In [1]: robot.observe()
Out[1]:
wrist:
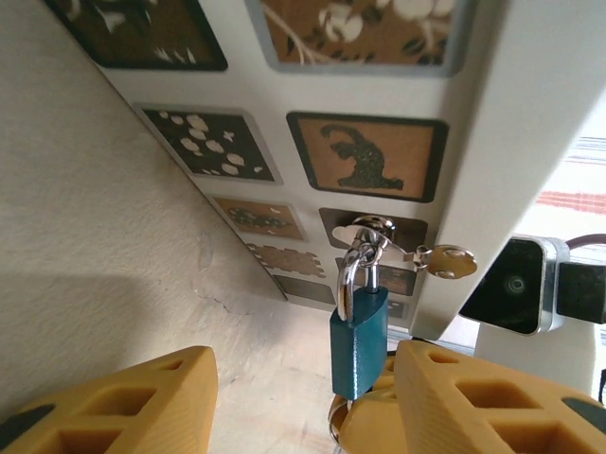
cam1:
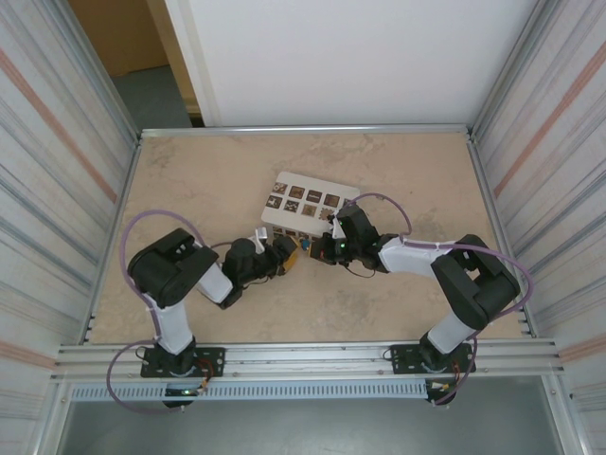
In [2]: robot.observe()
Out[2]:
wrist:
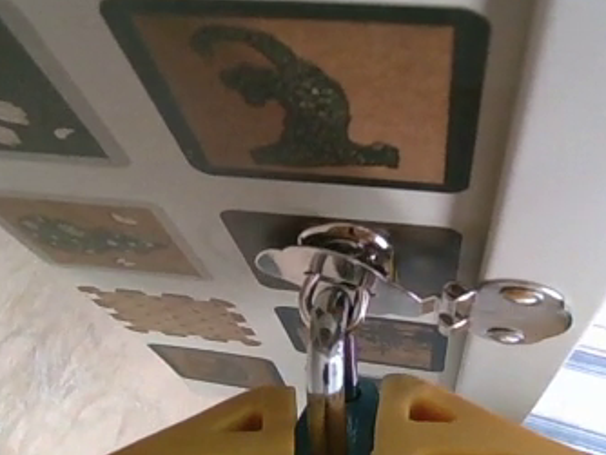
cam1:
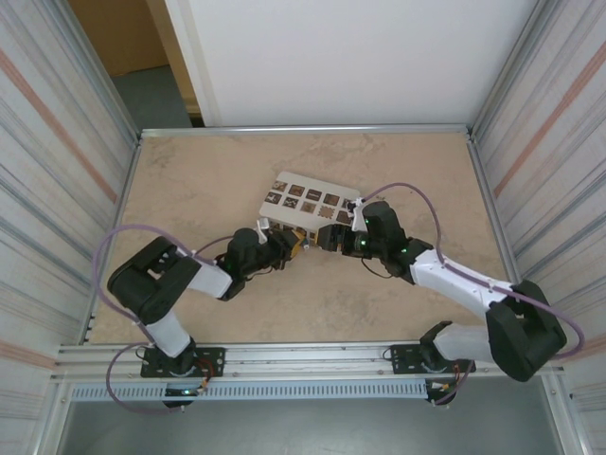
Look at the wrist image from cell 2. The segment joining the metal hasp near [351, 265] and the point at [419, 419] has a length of 19 mm.
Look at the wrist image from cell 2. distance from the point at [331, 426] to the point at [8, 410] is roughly 116 mm
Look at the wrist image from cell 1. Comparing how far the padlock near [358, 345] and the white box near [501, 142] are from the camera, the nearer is the white box.
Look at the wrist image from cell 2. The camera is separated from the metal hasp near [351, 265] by 85 mm.
